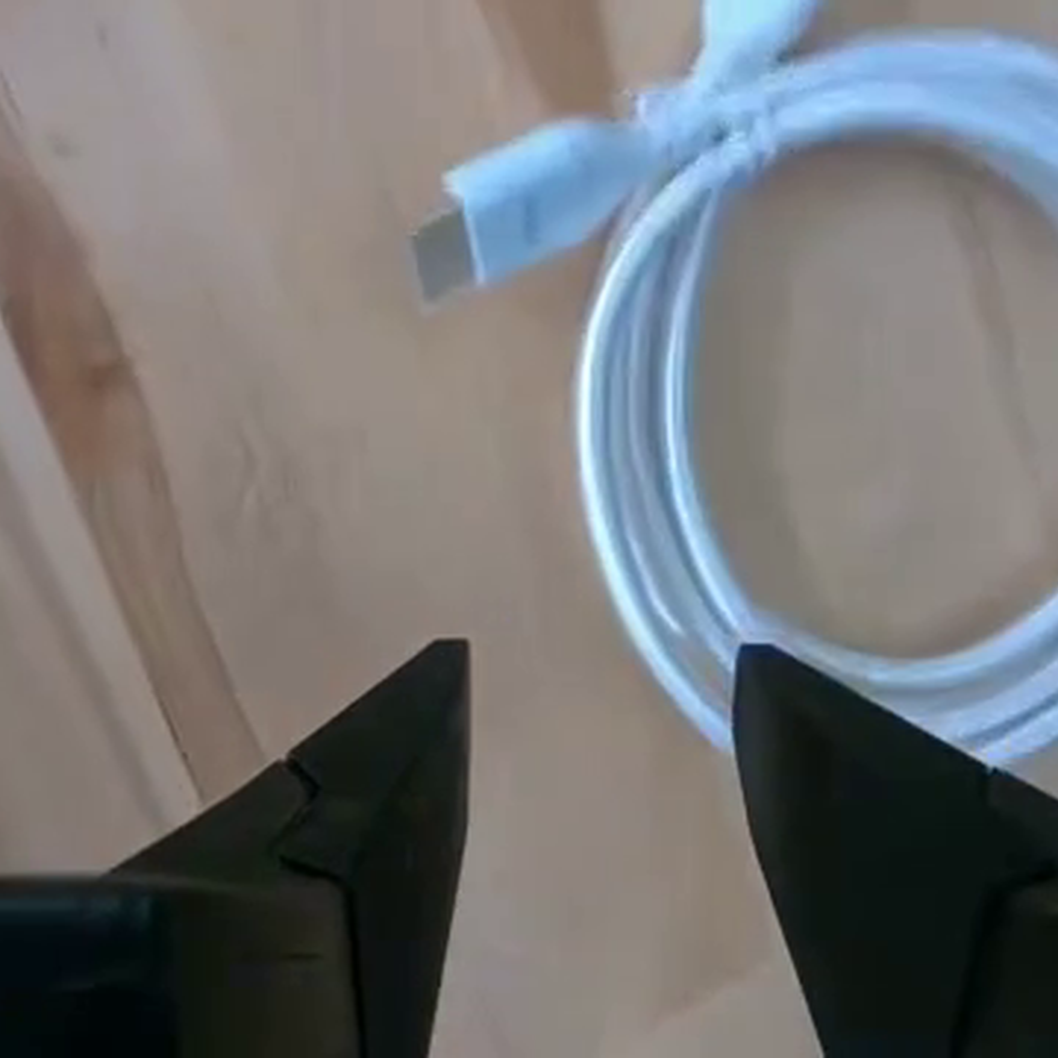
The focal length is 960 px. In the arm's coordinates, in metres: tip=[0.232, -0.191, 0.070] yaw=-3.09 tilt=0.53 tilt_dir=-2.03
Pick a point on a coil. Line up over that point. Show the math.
Coil: pixel (909, 412)
Spot straight below the gripper: (475, 680)
Gap right in the image ≈ 0.092 m
Gap up in the image ≈ 0.054 m
Image right, in the arm's axes = (cos(yaw), sin(yaw)) = (cos(-3.09), sin(-3.09)) = (-0.999, -0.052)
Image up, in the arm's axes = (-sin(yaw), cos(yaw)) = (0.052, -0.999)
Move = gap right × image right + gap up × image up = 0.092 × (-0.999, -0.052) + 0.054 × (0.052, -0.999) = (-0.089, -0.059) m
Target = tip + move = (0.232, -0.191) + (-0.089, -0.059) = (0.143, -0.250) m
Distance to move = √((-0.089)² + (-0.059)²) = 0.107 m
Already lined up (within 0.02 m)? 0.107 ≥ 0.02, so no
